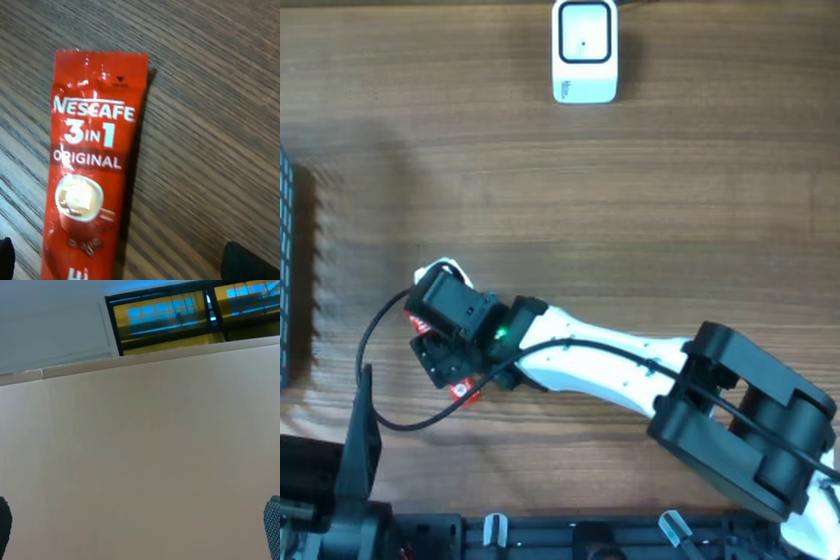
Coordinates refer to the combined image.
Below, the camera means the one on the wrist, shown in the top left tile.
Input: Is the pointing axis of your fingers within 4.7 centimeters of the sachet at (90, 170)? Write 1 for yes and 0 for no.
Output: 1
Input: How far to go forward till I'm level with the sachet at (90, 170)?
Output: about 0.7 inches
